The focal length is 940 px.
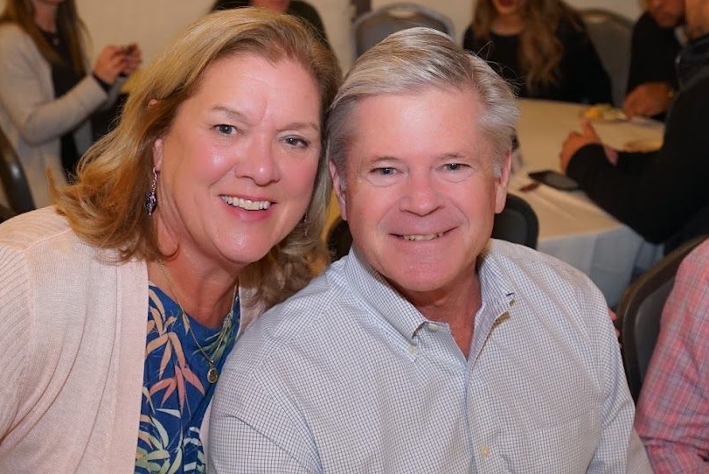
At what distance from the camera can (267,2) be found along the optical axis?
14.7 ft

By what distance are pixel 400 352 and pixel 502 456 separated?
0.23 meters

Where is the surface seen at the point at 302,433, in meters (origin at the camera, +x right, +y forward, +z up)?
(-0.07, 1.28, -0.27)

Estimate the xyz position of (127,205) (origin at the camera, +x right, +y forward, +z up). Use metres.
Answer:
(-0.35, 1.44, 0.05)

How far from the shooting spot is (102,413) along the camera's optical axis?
4.38 ft

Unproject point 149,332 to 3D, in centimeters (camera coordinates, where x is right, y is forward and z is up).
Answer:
(-31, 143, -15)

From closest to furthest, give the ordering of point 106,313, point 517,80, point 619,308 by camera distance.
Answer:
1. point 106,313
2. point 619,308
3. point 517,80

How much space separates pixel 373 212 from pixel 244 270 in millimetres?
355

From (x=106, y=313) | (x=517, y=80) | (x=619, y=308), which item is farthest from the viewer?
(x=517, y=80)

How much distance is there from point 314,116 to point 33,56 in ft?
8.60

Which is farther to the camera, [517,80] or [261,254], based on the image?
[517,80]

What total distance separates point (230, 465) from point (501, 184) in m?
0.60

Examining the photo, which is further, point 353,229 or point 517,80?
point 517,80

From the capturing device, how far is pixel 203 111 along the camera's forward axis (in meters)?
1.41

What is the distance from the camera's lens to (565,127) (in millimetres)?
4082

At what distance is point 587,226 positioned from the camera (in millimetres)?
2777

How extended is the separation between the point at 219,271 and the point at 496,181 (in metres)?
0.46

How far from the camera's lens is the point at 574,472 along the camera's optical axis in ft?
4.92

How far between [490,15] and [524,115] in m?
0.77

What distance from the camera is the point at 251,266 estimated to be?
166cm

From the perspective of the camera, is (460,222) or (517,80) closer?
(460,222)

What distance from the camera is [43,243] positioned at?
1327 mm

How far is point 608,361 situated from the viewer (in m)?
1.57
